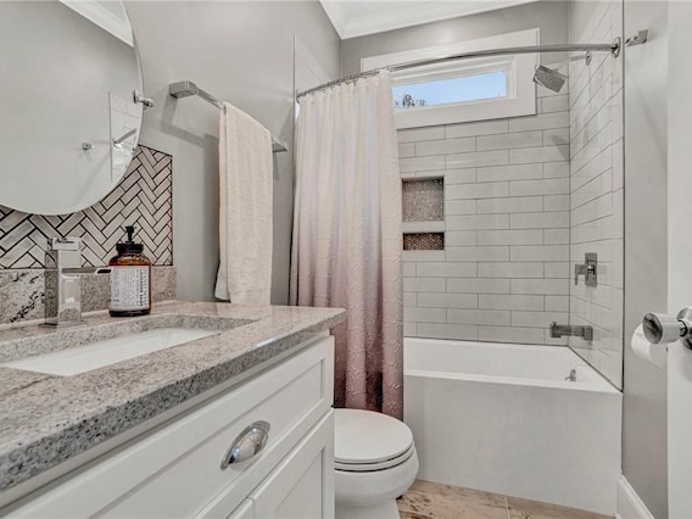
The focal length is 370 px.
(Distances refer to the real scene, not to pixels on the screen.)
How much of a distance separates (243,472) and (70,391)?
30cm

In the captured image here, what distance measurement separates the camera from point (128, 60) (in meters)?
1.00

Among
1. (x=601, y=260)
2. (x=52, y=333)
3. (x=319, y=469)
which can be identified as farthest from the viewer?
(x=601, y=260)

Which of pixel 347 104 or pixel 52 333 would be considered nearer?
pixel 52 333

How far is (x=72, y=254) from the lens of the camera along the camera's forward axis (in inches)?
32.0

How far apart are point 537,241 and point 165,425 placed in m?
2.40

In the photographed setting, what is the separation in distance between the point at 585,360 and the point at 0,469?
2339mm

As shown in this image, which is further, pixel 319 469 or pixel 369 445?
pixel 369 445

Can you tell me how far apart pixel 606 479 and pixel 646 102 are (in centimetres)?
150

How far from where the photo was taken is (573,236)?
222cm

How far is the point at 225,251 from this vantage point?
1315 millimetres

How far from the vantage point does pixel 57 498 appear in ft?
1.08

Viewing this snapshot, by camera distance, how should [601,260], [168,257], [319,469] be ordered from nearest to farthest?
[319,469] → [168,257] → [601,260]

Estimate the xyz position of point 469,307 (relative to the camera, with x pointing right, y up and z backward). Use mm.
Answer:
(830, -322, -2482)

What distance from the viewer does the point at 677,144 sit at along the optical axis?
533 mm

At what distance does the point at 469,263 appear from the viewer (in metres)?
2.49

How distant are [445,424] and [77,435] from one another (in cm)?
170

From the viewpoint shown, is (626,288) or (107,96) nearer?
(107,96)

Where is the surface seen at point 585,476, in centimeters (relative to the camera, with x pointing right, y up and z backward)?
(101, -92, -155)

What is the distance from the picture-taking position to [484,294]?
8.07ft

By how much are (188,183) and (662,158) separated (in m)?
1.57

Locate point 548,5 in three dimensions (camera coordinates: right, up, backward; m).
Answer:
(1.27, 1.59, -2.30)

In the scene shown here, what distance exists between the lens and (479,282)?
247cm
